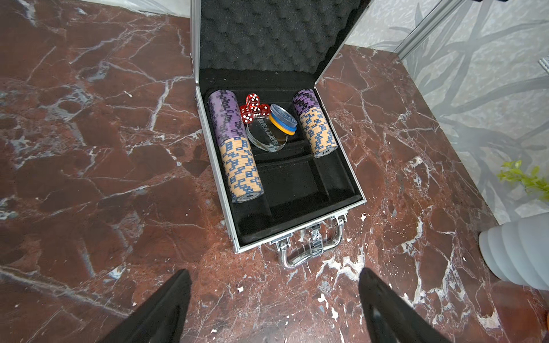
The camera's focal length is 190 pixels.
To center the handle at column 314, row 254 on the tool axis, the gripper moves 5.5 centimetres to the right and 11.9 centimetres down.
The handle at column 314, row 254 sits 17.6 centimetres from the gripper's fingertips.
